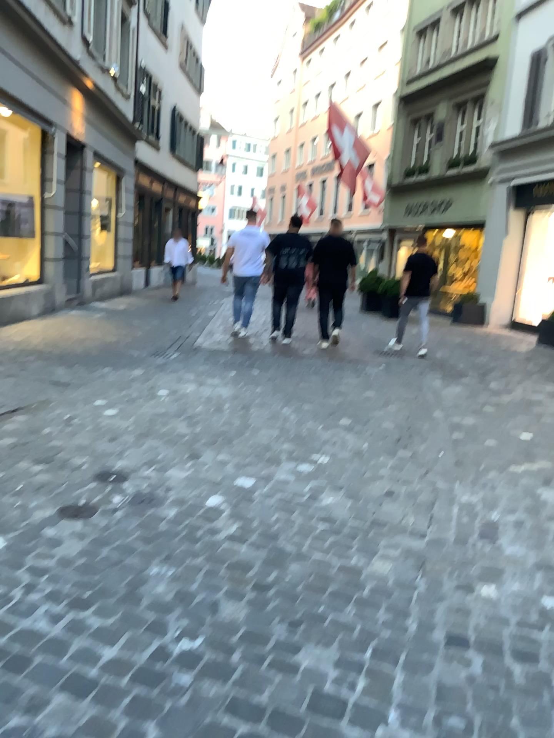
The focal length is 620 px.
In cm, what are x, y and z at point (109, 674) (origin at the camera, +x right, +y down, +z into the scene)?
(-47, 88, 173)

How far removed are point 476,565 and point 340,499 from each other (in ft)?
2.66

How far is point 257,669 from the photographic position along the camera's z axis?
1.82 metres

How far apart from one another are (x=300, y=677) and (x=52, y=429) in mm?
2640

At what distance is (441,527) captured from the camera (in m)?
2.96

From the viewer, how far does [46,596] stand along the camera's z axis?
2.08 metres

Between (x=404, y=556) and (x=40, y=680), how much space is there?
1527 mm

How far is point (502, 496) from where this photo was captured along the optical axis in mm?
3424

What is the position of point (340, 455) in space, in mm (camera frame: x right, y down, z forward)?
(414, 607, 3949)

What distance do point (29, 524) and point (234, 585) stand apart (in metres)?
0.94

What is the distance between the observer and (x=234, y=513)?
2904 mm

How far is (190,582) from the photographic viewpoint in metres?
2.26

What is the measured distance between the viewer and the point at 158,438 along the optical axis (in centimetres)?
392

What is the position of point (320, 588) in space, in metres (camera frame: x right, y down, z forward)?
(0.17, 0.86, 2.32)

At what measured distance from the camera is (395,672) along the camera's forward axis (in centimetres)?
187

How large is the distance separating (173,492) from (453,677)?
1.61 m

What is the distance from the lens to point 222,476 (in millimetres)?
3375
